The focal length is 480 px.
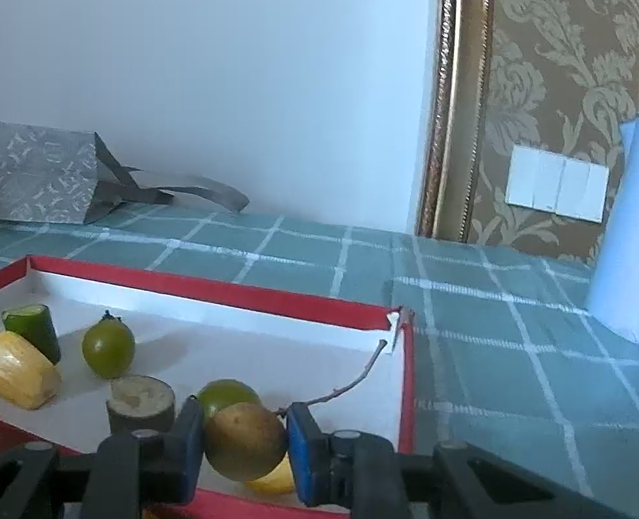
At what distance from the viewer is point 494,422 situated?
28.9cm

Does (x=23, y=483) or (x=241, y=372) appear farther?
(x=241, y=372)

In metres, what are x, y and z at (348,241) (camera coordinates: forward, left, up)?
(0.601, -0.036, 0.022)

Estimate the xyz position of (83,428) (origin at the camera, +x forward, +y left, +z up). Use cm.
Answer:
(23.2, 12.7, -9.2)

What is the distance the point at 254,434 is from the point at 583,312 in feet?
1.57

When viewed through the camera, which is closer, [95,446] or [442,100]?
[95,446]

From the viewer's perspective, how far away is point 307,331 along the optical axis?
349 mm

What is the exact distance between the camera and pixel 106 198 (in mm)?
589

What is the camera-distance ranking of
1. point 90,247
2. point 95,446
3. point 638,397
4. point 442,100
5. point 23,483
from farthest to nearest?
point 442,100 → point 90,247 → point 638,397 → point 95,446 → point 23,483

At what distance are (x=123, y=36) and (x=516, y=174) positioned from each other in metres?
0.70

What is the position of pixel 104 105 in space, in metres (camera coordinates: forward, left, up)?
(0.804, 0.385, 0.291)

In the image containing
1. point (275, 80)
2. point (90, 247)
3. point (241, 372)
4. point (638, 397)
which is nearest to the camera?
point (241, 372)

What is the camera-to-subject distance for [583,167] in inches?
26.63

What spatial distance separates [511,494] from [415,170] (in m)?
0.74

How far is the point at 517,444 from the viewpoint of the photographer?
0.27 m

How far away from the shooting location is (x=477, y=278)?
20.96 inches

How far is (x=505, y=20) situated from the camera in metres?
0.63

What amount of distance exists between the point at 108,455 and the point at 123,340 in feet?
0.70

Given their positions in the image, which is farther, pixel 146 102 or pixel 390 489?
pixel 146 102

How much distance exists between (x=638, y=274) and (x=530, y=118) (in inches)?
12.83

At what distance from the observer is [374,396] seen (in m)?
0.30

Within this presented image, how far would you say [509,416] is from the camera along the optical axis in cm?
29.8

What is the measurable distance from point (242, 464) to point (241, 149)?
0.74m
